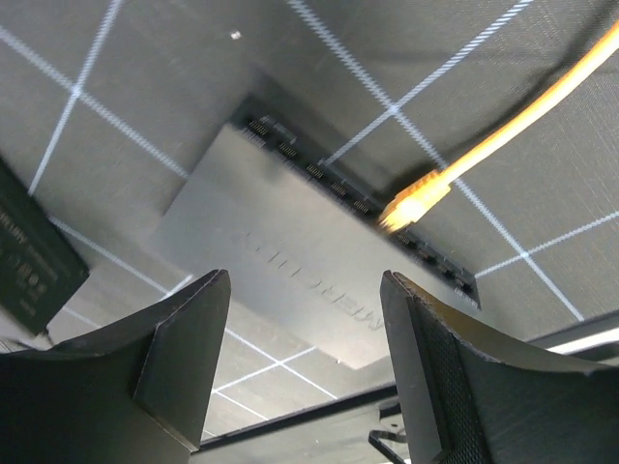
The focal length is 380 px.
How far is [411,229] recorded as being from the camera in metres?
0.20

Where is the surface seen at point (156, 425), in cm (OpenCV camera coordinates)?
(-3.3, 4.2, 8.0)

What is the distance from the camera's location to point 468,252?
20.5cm

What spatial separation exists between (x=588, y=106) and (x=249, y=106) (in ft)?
0.46

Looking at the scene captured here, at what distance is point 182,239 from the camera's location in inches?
7.86

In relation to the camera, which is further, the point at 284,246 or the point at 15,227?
the point at 15,227

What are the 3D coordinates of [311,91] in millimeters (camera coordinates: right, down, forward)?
(0, -60, 162)

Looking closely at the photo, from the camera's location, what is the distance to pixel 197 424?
0.361 feet

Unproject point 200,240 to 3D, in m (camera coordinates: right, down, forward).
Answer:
(-0.058, 0.005, 0.198)

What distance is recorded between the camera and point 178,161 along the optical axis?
0.20m

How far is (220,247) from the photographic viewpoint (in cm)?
19.9

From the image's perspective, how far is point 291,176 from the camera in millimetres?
162

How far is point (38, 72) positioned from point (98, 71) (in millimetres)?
32

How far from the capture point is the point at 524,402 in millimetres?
53

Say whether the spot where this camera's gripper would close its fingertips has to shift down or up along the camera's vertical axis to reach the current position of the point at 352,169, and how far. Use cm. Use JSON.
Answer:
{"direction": "up", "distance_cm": 4.8}

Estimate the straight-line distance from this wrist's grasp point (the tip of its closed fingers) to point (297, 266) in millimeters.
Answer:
50

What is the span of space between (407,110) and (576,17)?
0.208ft

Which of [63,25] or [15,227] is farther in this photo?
[15,227]

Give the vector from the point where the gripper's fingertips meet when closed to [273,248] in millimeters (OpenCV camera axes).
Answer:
(-16, -9, 44)

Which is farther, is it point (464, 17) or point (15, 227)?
point (15, 227)

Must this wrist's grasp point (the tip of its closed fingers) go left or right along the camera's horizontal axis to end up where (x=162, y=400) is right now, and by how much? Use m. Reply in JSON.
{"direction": "left", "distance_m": 0.030}

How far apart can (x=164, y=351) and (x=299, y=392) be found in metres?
0.29

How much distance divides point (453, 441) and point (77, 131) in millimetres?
215

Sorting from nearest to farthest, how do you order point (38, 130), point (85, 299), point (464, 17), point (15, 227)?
point (464, 17)
point (38, 130)
point (15, 227)
point (85, 299)

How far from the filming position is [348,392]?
1.098ft

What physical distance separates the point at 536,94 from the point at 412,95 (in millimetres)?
47

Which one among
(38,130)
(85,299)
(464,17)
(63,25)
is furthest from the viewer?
(85,299)
